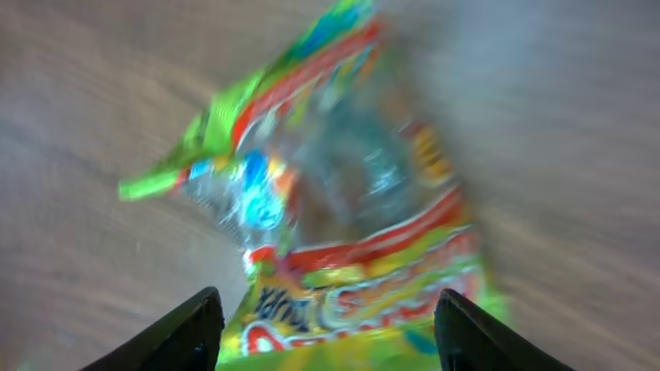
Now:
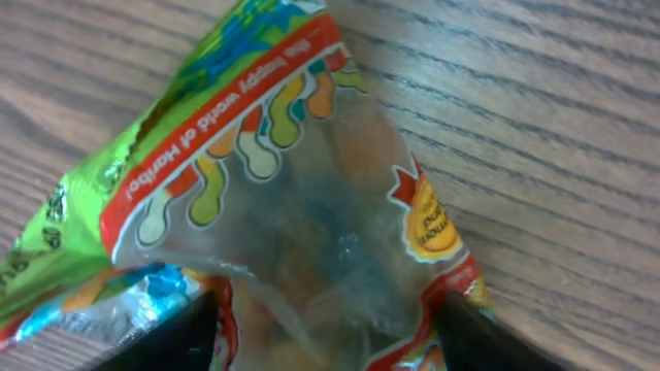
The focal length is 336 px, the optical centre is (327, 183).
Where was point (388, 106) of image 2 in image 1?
[417, 79]
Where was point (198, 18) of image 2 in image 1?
[297, 30]
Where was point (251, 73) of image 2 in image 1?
[331, 62]
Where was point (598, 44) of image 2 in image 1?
[565, 28]
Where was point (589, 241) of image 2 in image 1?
[569, 170]
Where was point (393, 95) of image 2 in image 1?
[420, 71]
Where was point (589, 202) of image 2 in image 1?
[566, 141]
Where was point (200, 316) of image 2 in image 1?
on the gripper
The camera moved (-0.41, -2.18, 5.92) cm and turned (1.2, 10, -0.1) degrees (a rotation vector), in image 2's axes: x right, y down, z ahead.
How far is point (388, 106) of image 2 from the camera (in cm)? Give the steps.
Same point in image 1: (417, 79)
Lens distortion: small
Corrected for the turn = (417, 79) rotated by (-1.2, -10, 0.1) degrees = (356, 90)
Shift in x = 356 - 388 = -32 px
Pixels from centre = 356 - 327 = 29 px
Depth = (focal length * move right - pixels from centre * move ahead) / shift = (336 * (-0.41) - 29 * 5.92) / (-32) = (-137.76 - 171.68) / (-32) = -309.44 / (-32) = 9.7 cm
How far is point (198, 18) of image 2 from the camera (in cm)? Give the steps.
Same point in image 1: (297, 30)
Lens distortion: small
Corrected for the turn = (297, 30) rotated by (-1.2, -10, 0.1) degrees = (237, 34)
Shift in x = 237 - 198 = 39 px
Pixels from centre = 237 - 327 = -90 px
Depth = (focal length * move right - pixels from centre * move ahead) / shift = (336 * (-0.41) - (-90) * 5.92) / 39 = (-137.76 - (-532.8)) / 39 = 395.04 / 39 = 10.1 cm
